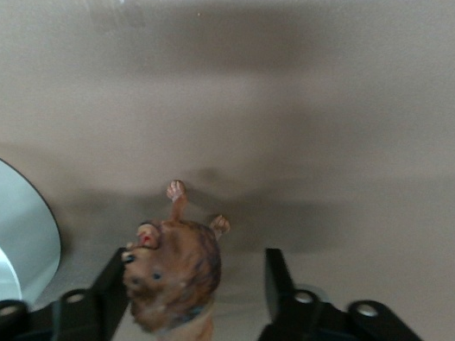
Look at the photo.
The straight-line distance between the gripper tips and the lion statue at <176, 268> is 58 mm.
